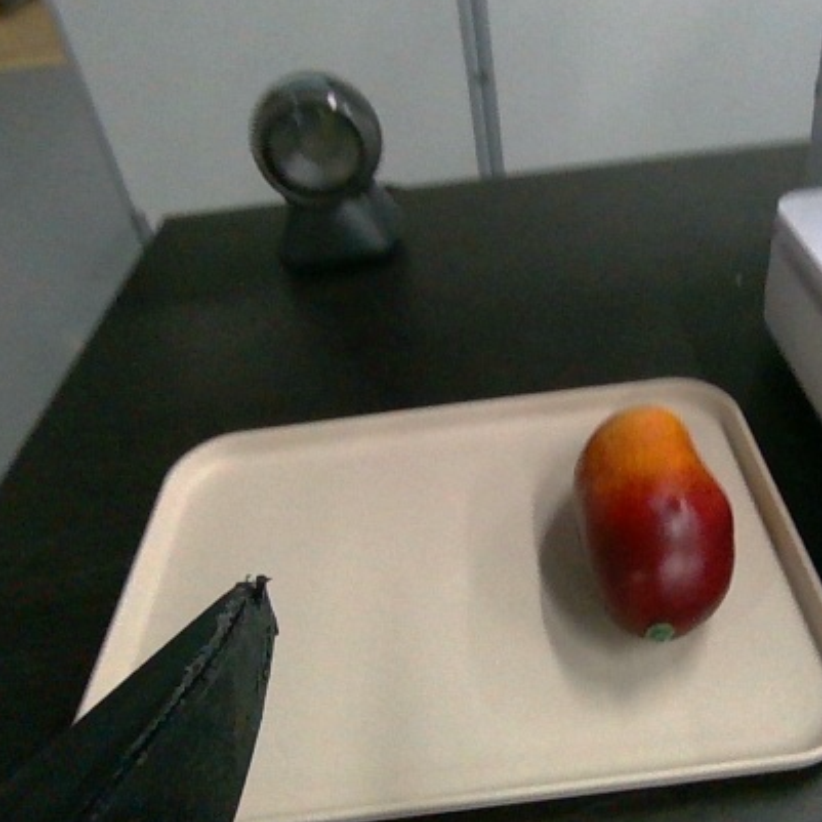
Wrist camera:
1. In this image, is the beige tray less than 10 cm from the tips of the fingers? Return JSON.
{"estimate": false}
